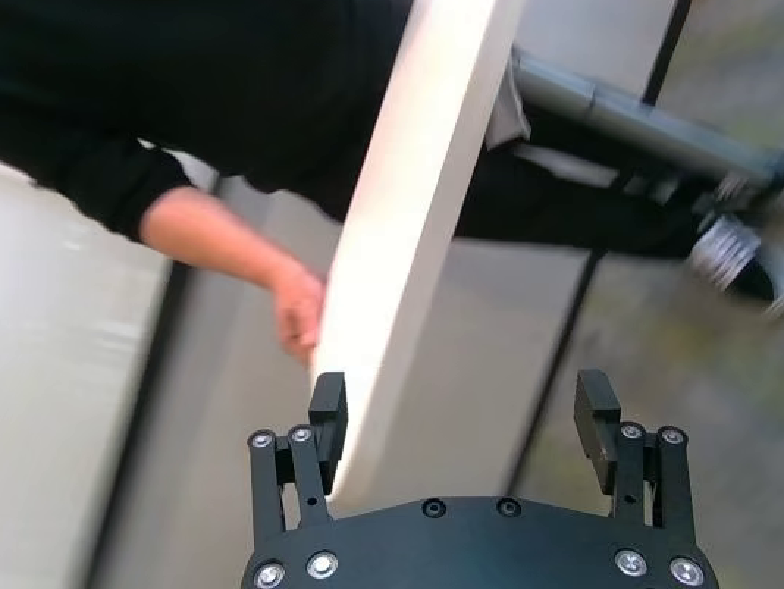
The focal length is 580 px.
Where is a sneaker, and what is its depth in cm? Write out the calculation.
Location: (730, 257)
Edge pixels: (729, 291), (762, 244)
Size in the image = sqrt((762 - 729)^2 + (291 - 244)^2) = 57 px
Physical size ≈ 10.2 cm
Depth = focal length * physical size / size in the image = 580 * 10.2 / 57 = 103.8 cm
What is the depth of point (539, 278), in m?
1.550
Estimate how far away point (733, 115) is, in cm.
127.2
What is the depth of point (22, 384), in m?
1.233
